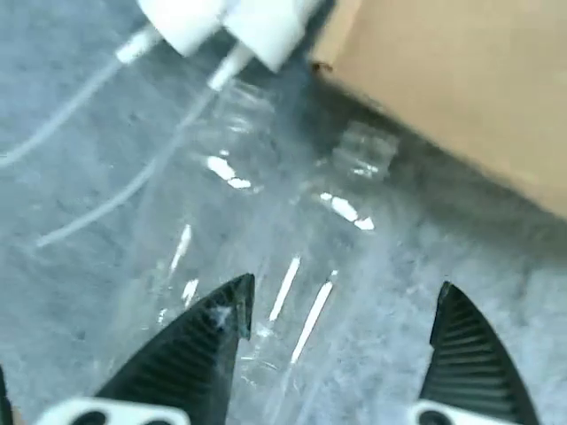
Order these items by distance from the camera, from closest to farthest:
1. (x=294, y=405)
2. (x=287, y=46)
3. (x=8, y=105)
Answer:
(x=287, y=46) → (x=8, y=105) → (x=294, y=405)

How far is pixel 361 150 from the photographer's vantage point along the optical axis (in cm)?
14.9

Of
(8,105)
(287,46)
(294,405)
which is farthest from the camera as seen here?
(294,405)

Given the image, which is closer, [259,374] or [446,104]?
[446,104]

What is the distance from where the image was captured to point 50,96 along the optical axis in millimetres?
148

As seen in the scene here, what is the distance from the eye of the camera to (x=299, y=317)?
0.167m

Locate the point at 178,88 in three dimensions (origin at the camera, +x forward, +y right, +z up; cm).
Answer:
(14.6, -4.2, 4.5)

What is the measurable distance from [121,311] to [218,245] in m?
0.051

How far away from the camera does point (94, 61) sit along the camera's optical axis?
0.145 m

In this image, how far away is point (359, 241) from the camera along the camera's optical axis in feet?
0.518

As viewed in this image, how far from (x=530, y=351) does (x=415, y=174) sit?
0.091 metres

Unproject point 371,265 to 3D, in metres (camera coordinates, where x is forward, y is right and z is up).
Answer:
(0.160, 0.031, -0.021)

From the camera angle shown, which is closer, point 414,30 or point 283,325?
point 414,30

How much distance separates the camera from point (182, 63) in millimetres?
144

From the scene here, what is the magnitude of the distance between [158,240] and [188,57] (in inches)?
2.80

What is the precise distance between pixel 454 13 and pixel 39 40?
14.7 centimetres

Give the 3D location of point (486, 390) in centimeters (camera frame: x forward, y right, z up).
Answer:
(7.8, 3.8, -3.5)

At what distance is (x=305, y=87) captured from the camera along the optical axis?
0.145 meters

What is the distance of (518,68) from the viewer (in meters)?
0.139

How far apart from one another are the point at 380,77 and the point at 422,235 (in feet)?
0.202

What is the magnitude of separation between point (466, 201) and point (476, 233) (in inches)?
0.53

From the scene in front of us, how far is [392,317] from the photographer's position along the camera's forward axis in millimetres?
165

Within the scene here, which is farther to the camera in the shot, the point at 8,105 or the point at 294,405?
the point at 294,405
